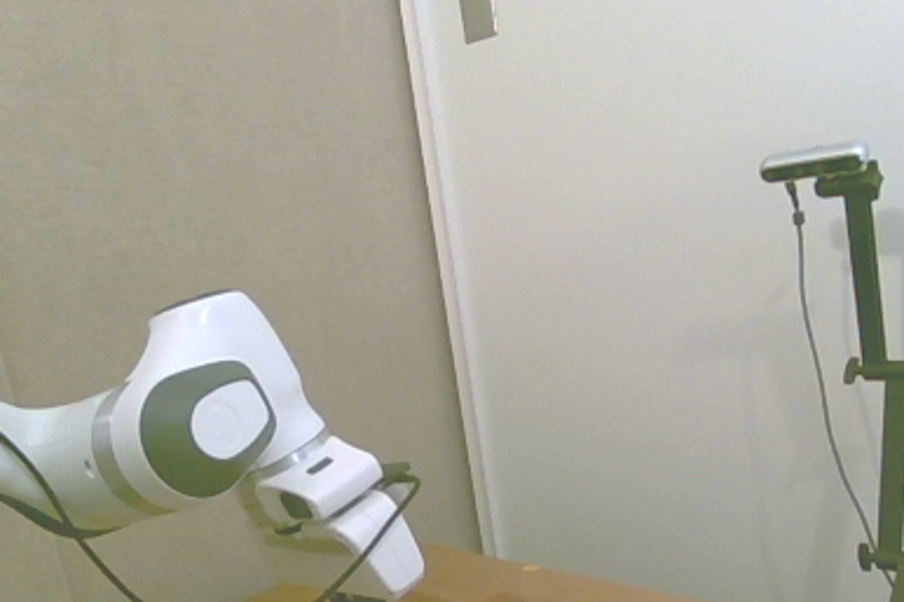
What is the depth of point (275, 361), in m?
0.684
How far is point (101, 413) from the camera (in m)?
0.608
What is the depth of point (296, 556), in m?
0.764
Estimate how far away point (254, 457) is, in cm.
63.8
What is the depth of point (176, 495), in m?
0.600
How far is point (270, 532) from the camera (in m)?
0.783
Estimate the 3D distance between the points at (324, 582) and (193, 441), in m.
0.202
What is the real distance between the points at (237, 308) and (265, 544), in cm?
22.6
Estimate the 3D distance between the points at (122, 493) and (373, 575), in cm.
18.2
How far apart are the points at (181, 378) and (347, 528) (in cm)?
15.4
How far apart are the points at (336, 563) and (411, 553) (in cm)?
7.1
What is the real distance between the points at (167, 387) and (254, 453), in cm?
7.2
